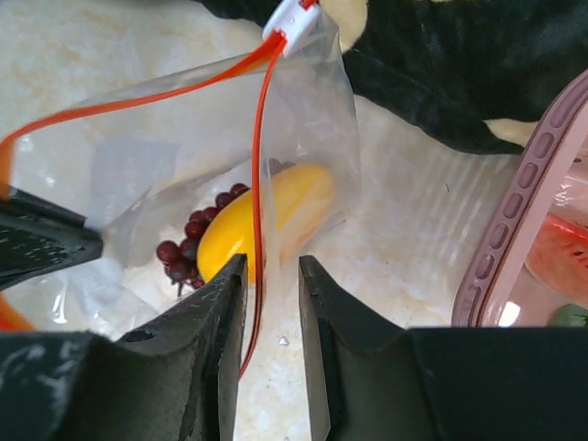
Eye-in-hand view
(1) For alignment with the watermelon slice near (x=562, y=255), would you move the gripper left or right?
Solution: right
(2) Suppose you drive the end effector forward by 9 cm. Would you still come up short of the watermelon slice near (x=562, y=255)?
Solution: nope
